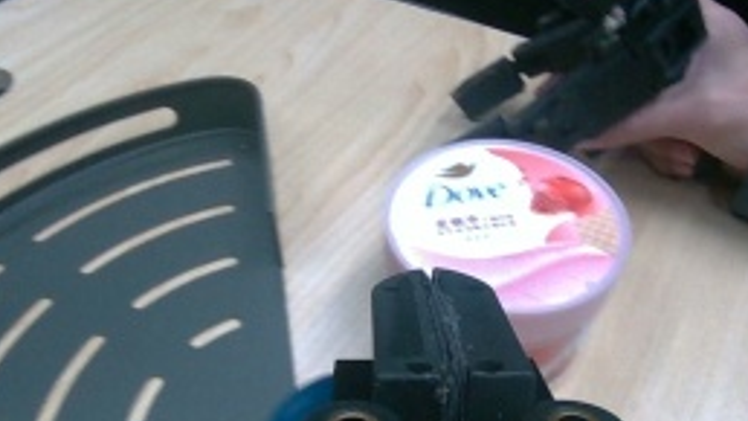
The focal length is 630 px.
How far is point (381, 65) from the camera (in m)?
0.439
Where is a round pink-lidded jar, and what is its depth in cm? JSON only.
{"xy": [505, 213], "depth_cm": 25.0}
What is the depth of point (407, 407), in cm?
8.0
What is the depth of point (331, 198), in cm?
35.7
